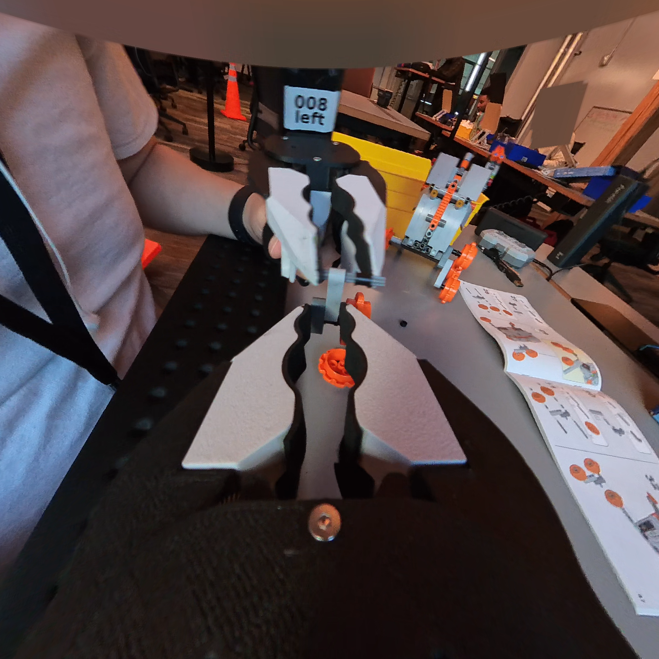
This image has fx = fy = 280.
I want to know how far pixel <640, 204> is from pixel <450, 87>.
(1) 3070.9 cm
(2) 680.8 cm
(3) 320.6 cm
(4) 1446.0 cm
Answer: 3
I want to know how far pixel <213, 462> is from pixel <505, 355>.
(1) 33.3 cm
(2) 19.8 cm
Answer: 1
I want to know how far pixel <287, 434> is from pixel <300, 160>.
(1) 18.8 cm
(2) 9.0 cm
(3) 39.5 cm
Answer: 1
I need to know which of pixel <300, 160> and pixel <287, 434> is farther from the camera.
(1) pixel <300, 160>
(2) pixel <287, 434>
Answer: 1
Tell me the distance from the viewpoint to pixel <505, 355>.
(1) 5.6 cm
(2) 9.9 cm
(3) 17.5 cm
(4) 31.0 cm
Answer: 4
how far away is pixel <213, 462> from the camera in this shot
(1) 6.4 cm
(2) 2.3 cm
(3) 3.2 cm
(4) 4.5 cm
Answer: 1
